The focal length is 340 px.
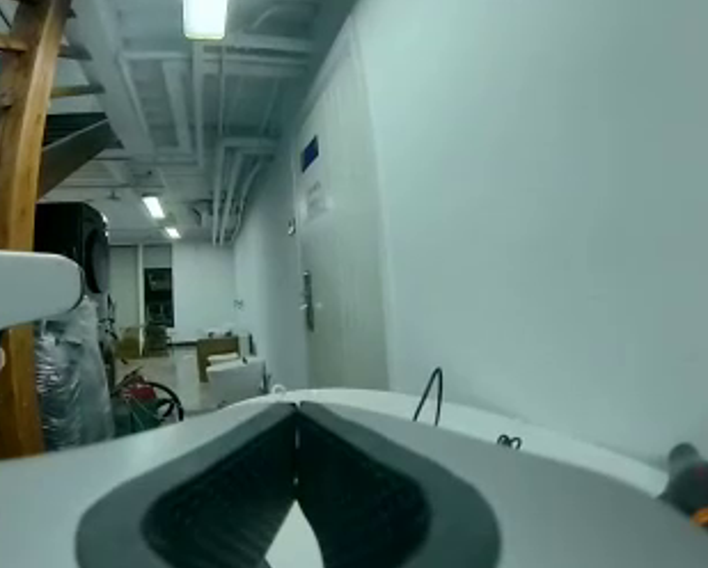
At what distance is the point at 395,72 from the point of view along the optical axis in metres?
0.90

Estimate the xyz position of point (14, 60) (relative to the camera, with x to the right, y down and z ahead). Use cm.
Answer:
(-106.1, -69.1, 65.0)

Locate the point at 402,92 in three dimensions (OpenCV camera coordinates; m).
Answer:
(0.146, -0.522, 0.884)

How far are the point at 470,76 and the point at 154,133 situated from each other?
251.8 cm

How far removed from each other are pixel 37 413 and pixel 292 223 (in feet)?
5.19

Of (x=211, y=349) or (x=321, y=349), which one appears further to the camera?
(x=211, y=349)

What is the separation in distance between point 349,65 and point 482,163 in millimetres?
764

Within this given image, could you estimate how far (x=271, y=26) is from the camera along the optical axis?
1.43 m

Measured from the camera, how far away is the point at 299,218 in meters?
1.91

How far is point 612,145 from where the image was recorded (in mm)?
439

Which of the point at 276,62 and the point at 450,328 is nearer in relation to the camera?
the point at 450,328

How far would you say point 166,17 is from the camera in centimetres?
123.0

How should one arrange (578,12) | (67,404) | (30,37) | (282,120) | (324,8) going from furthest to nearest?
1. (282,120)
2. (324,8)
3. (67,404)
4. (30,37)
5. (578,12)

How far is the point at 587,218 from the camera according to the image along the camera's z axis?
1.643 feet

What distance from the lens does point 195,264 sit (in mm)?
3631

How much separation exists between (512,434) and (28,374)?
123.5cm

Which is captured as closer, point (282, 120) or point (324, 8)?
point (324, 8)

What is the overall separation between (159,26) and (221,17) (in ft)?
1.80

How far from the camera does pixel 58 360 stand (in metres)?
1.08

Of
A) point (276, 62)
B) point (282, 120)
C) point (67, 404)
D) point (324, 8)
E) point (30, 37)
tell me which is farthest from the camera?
point (282, 120)

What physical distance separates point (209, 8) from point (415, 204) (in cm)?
108.3

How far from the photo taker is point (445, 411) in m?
0.72

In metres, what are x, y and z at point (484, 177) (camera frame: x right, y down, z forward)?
(0.270, -0.210, 0.683)
